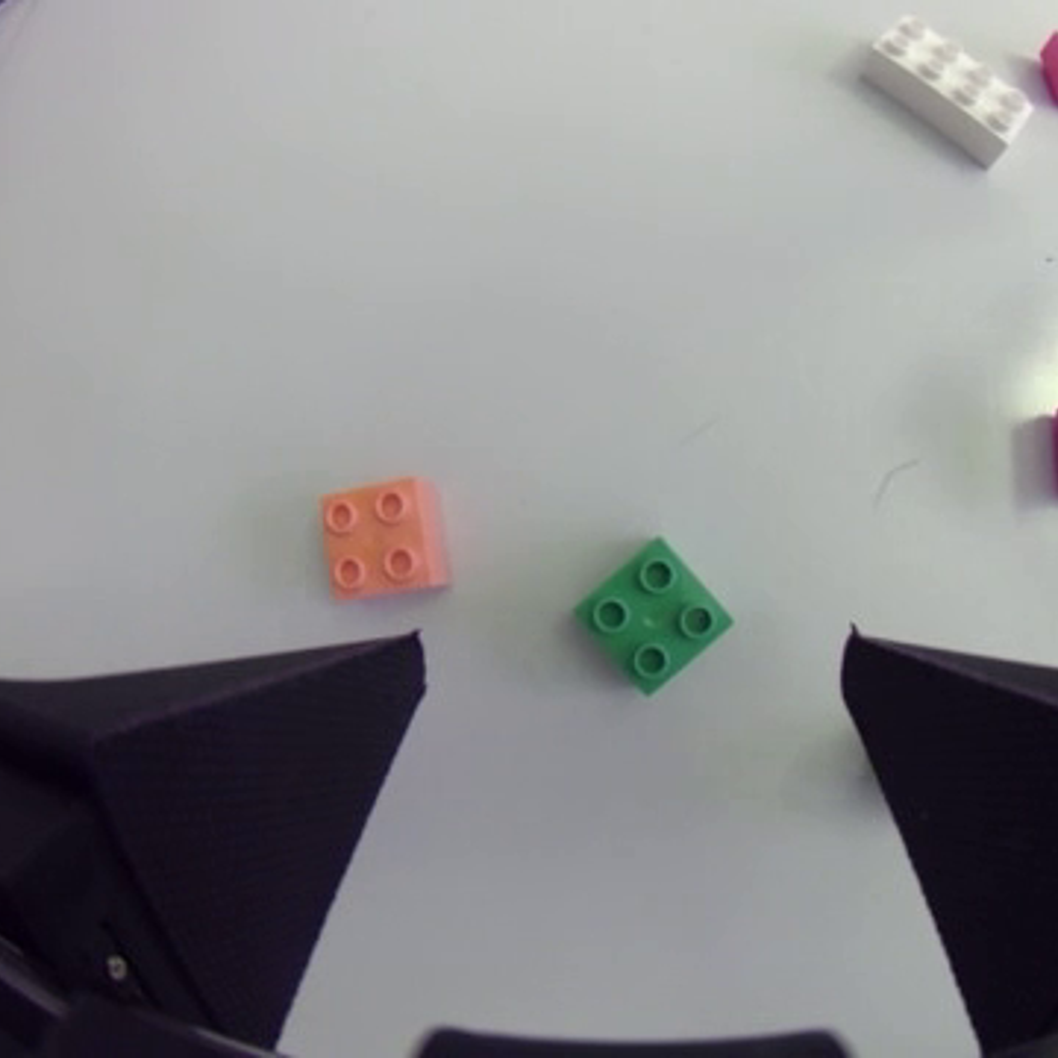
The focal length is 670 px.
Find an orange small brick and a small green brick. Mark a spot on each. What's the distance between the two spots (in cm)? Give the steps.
Orange small brick: pixel (380, 518), depth ~ 17.5 cm
Small green brick: pixel (653, 615), depth ~ 17.4 cm
Offset across the image ~ 7.9 cm
Depth offset = 17.5 - 17.4 = 0.1 cm
Straight-line distance = sqrt(offset across the image**2 + depth offset**2) = sqrt(7.9**2 + 0.1**2) = 7.9 cm
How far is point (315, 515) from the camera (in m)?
0.199
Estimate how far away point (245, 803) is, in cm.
6.0
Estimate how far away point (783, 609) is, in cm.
19.3
